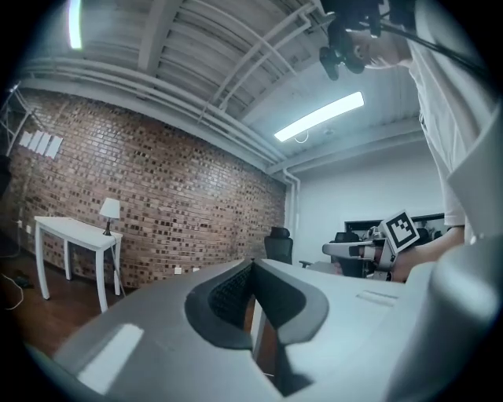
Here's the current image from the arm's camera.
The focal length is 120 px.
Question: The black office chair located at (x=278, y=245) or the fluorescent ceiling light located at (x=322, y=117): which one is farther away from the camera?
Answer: The black office chair

